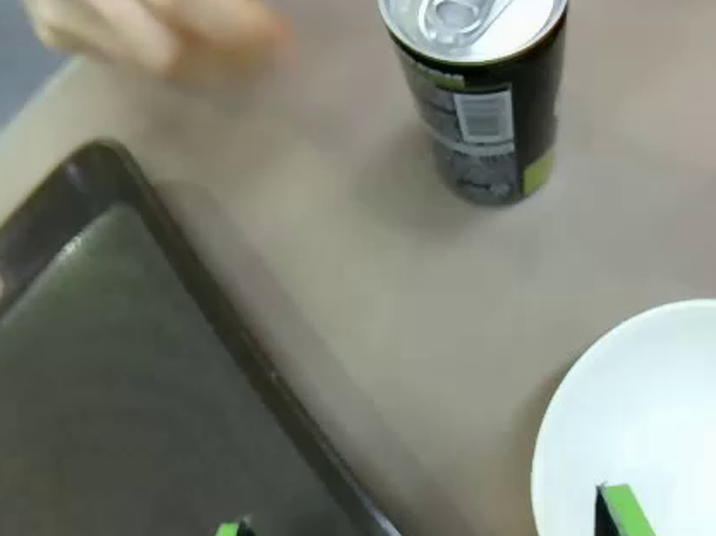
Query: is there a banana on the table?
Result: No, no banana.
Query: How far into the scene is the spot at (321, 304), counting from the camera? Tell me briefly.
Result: I'd estimate 258 mm.
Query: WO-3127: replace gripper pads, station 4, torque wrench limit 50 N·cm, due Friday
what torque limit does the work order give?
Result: The work order gives a torque limit of 50 N·cm.
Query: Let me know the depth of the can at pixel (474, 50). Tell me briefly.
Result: It's roughly 153 mm from the lens.
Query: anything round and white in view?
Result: Yes, there's a round white dish at the right edge.
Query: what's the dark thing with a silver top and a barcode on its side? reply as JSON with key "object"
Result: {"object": "drink can"}
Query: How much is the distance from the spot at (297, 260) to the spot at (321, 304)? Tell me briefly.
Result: I get 23 mm.
